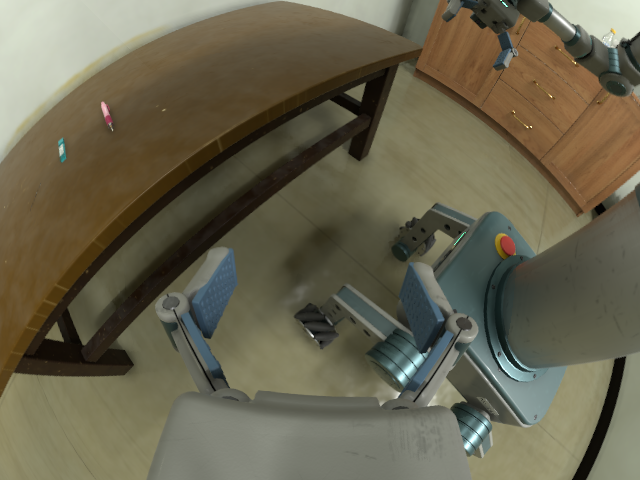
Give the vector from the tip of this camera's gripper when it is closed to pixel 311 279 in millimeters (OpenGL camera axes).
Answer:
(-23, -90, -546)

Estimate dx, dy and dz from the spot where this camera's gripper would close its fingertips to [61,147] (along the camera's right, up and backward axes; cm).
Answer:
(-46.4, 18.5, -11.8)

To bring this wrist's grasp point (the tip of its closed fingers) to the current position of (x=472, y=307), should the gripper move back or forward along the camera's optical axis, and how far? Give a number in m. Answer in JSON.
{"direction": "forward", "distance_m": 0.138}

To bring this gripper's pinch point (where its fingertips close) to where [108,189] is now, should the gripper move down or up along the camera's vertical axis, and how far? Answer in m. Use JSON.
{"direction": "up", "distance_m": 0.083}

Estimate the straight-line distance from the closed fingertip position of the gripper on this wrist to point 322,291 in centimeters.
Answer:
54.9

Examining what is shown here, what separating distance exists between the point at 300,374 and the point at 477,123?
58.78 inches

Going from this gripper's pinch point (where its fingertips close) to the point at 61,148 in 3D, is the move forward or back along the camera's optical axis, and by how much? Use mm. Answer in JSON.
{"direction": "forward", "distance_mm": 117}

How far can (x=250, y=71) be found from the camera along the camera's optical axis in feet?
1.153

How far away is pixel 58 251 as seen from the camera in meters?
0.191

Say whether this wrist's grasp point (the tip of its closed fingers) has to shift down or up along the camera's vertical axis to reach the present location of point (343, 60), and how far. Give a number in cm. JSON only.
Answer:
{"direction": "up", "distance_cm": 36.2}

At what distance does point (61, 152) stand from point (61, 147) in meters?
0.020

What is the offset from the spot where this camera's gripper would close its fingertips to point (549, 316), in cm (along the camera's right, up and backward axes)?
(24.1, -6.2, -4.1)

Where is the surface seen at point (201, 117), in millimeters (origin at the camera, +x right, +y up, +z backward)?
(-164, 170, -292)

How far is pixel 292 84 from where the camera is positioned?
0.338m

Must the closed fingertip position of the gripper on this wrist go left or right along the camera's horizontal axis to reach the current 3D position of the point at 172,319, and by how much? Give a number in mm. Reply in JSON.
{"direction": "left", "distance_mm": 57}

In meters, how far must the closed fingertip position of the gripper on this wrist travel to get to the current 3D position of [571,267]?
0.252

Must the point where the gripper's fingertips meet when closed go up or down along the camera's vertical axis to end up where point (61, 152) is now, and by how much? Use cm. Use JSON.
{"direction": "up", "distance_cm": 17.1}

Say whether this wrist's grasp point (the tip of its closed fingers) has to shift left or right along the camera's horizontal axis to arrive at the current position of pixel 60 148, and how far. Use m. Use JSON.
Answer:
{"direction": "left", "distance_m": 0.466}

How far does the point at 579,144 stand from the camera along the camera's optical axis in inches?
28.65
